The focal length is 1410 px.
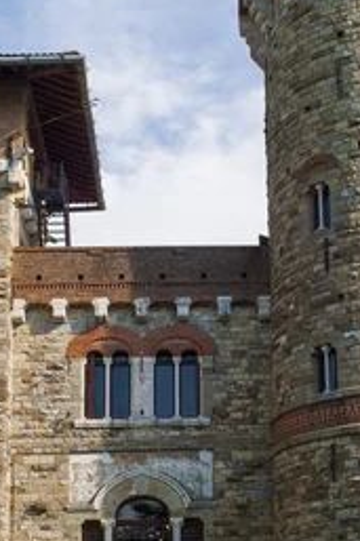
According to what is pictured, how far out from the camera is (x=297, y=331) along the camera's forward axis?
24.4m

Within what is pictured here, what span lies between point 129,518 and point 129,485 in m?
0.61

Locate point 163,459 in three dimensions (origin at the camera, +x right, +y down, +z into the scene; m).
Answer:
(-0.32, 3.53, 26.71)

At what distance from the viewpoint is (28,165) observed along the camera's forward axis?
28.7m

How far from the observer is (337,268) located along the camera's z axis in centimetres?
2372

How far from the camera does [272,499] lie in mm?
26119

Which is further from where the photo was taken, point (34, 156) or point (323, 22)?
point (34, 156)

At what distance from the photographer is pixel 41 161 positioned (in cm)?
3179

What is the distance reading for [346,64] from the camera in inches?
965

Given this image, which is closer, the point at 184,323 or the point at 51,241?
the point at 184,323

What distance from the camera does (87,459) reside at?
26639 mm

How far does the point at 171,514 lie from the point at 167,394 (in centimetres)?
225

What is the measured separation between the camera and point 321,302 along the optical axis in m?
23.9

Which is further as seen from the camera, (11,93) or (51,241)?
(51,241)

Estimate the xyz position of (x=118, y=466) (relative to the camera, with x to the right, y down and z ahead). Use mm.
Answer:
(-1139, 3635, 26623)

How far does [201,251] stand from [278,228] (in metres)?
2.46

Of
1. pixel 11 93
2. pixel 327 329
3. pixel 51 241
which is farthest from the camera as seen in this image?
pixel 51 241

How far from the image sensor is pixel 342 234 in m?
23.8

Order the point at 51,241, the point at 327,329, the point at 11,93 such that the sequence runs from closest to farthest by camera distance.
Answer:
the point at 327,329 → the point at 11,93 → the point at 51,241

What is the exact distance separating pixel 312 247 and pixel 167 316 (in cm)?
416

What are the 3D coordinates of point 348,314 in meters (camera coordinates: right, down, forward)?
(2.77, 0.72, 23.38)

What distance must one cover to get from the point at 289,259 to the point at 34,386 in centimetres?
562

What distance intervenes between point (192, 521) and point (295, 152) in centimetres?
710
